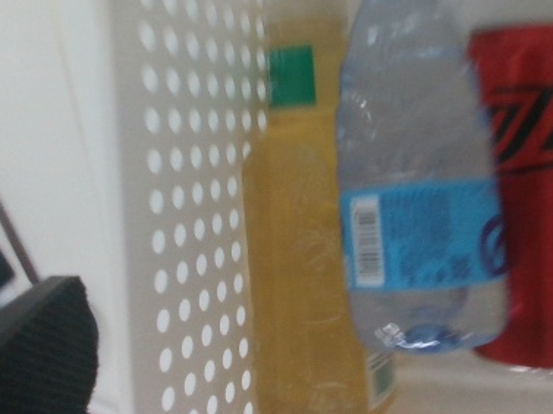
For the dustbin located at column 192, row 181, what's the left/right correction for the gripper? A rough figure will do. 6cm left
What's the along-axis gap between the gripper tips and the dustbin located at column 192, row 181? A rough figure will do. 15cm
